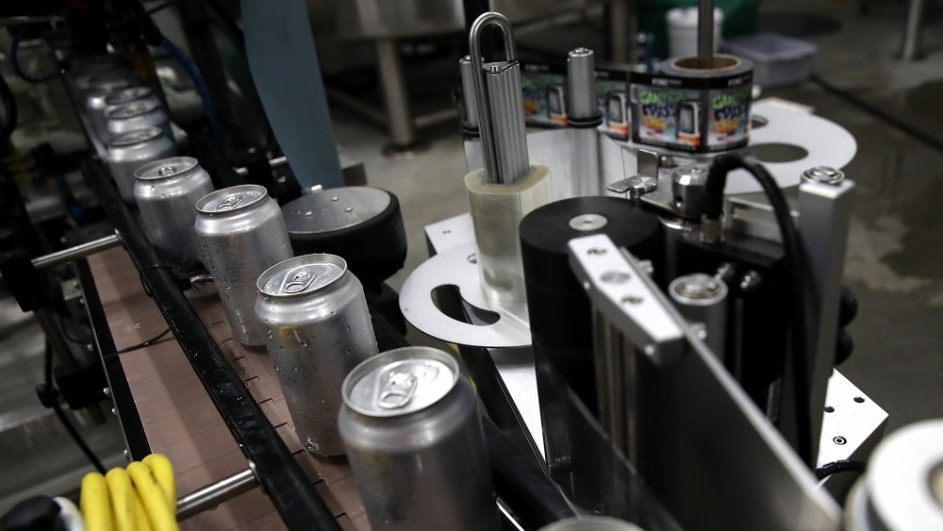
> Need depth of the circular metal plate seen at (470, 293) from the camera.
735 millimeters
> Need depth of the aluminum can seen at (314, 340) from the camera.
534 millimeters
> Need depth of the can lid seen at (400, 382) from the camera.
479 millimeters
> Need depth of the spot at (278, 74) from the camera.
893 millimeters
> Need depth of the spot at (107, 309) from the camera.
814 millimeters
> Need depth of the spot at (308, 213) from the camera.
758 millimeters
